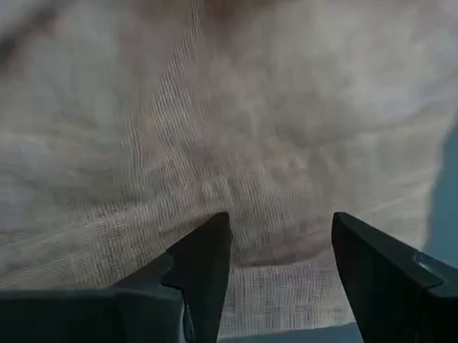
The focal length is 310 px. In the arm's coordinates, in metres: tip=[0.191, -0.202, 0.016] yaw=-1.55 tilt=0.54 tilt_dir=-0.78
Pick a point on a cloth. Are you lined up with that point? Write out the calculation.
Cloth: at (149, 113)
Where the gripper would land: (265, 224)
Error right in the image ≈ -0.044 m
Error up in the image ≈ 0.040 m
Image right, in the arm's axes = (cos(yaw), sin(yaw)) = (cos(-1.55), sin(-1.55)) = (0.021, -1.000)
Image up, in the arm's axes = (-sin(yaw), cos(yaw)) = (1.000, 0.021)
Move = error right * image right + error up * image up = -0.044 * (0.021, -1.000) + 0.040 * (1.000, 0.021) = (0.039, 0.045) m
Target = tip + move = (0.191, -0.202) + (0.039, 0.045) = (0.230, -0.157) m
Distance to move = sqrt(0.039^2 + 0.045^2) = 0.060 m
Lined up (within 0.02 m)? 0.060 >= 0.02, so no
